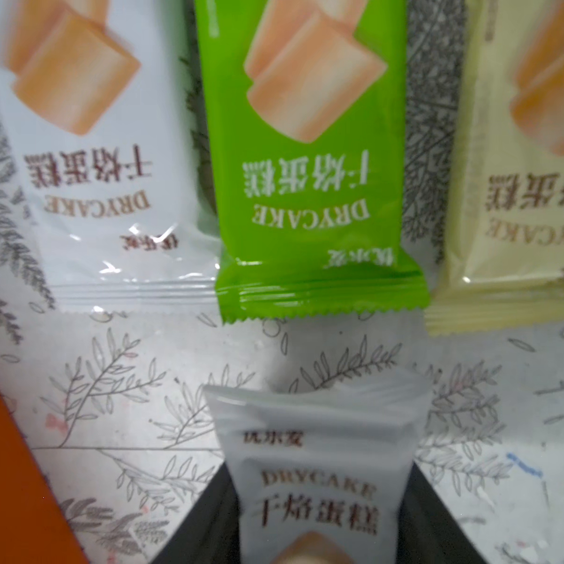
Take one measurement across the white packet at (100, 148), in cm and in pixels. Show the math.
Real size ~ 4.3 cm
Opposite edges: (16, 162), (191, 135)
Apparent size = sqrt((191 - 16)**2 + (162 - 135)**2) = 177 px
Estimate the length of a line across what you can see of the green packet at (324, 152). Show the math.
Real size ~ 4.3 cm
Opposite edges: (212, 161), (404, 146)
Apparent size = sqrt((404 - 212)**2 + (161 - 146)**2) = 193 px
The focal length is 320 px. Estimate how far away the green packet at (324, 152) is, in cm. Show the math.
Depth = focal length * real size / apparent size = 320 * 4.3 / 193 = 7.1 cm
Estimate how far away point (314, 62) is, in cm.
6.6
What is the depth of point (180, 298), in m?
0.089
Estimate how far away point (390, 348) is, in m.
0.093
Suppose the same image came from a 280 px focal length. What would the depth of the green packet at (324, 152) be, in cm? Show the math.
Depth = focal length * real size / apparent size = 280 * 4.3 / 193 = 6.2 cm
